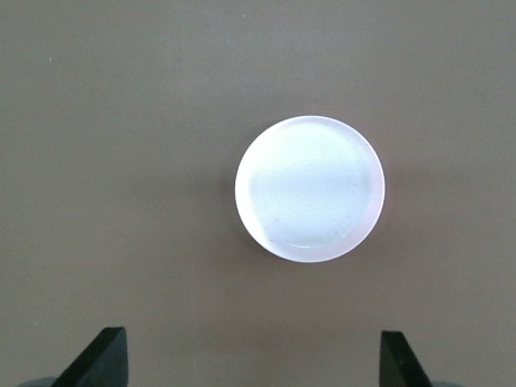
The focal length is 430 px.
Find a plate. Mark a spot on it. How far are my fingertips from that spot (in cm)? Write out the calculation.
Where the fingertips would meet: at (257, 340), depth ≈ 16.4 cm
Plate: at (309, 176), depth ≈ 54.5 cm
Forward = object depth − fingertip depth = 54.5 − 16.4 = 38.1 cm
Right of the fingertips ≈ 4.0 cm
Down from the fingertips ≈ -6.8 cm
Straight-line distance = √(forward² + right² + down²) = √(38.1² + 4.0² + (-6.8)²) = 38.9 cm
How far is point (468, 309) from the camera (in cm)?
58.4
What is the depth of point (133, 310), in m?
0.58
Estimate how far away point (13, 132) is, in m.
0.54
